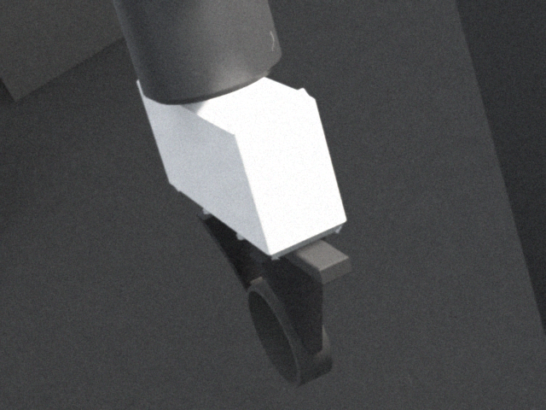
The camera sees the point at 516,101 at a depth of 0.7 m.
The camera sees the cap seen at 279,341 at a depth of 0.5 m.
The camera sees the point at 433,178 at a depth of 2.0 m.
